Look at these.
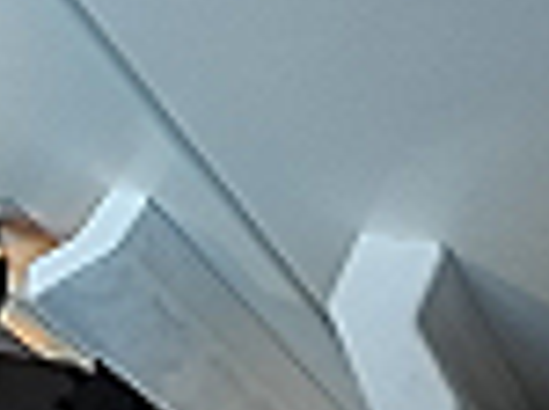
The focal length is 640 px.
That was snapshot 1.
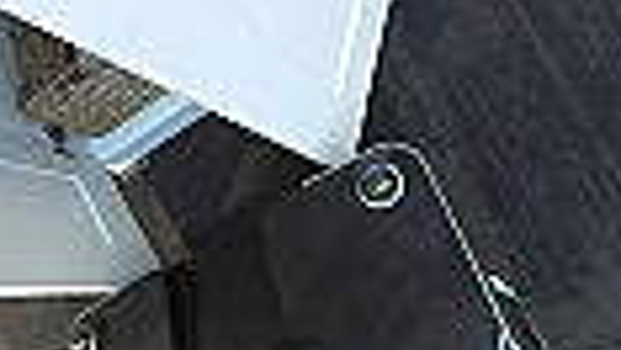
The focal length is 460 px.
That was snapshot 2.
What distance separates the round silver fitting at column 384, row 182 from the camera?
Seen from the camera, the round silver fitting at column 384, row 182 lies at a depth of 530 mm.
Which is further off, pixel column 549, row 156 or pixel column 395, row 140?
Of pixel column 549, row 156 and pixel column 395, row 140, the one sitting further away is pixel column 395, row 140.
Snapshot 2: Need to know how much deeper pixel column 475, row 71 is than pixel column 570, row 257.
How much farther pixel column 475, row 71 is than pixel column 570, row 257 from the camera: 120 mm.
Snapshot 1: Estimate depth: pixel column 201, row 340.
The range from the camera to pixel column 201, row 340 is 147 mm.
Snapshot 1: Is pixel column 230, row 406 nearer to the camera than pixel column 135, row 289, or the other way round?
Looking at pixel column 135, row 289 and pixel column 230, row 406, the camera sits closer to pixel column 135, row 289.
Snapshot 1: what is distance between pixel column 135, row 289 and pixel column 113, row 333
The 3D distance between pixel column 135, row 289 and pixel column 113, row 333 comes to 13 mm.
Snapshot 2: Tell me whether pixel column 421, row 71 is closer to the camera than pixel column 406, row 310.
no
